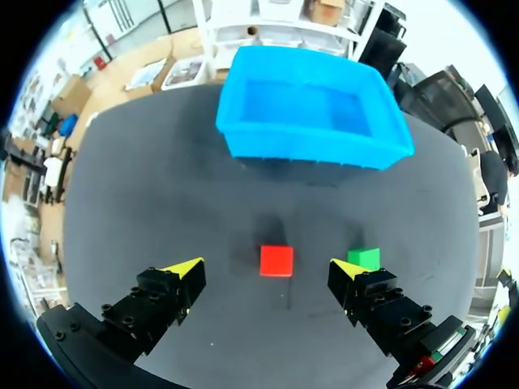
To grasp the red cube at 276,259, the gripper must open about 3.1 cm.
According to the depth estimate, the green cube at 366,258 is 15.8 cm from the camera.
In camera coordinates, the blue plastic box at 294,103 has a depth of 23.0 cm.
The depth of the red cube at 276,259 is 15.4 cm.
